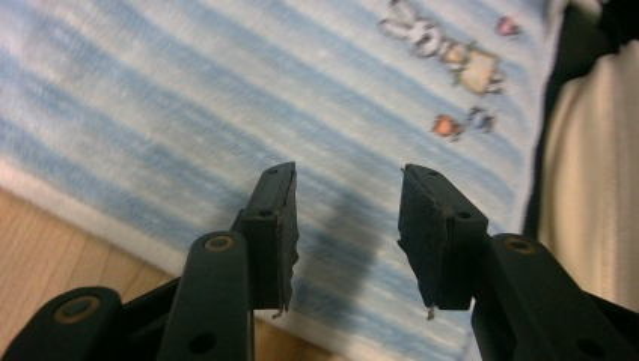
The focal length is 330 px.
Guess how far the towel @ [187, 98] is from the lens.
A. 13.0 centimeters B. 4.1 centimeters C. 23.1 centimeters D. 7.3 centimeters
A. 13.0 centimeters
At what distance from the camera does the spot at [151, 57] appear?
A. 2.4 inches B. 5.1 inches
B. 5.1 inches
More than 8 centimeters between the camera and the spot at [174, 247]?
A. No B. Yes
B. Yes
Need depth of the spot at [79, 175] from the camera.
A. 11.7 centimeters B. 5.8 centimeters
A. 11.7 centimeters
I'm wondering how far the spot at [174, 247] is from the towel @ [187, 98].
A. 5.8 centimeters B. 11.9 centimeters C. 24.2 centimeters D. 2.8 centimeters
A. 5.8 centimeters
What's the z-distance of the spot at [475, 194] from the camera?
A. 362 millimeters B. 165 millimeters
B. 165 millimeters
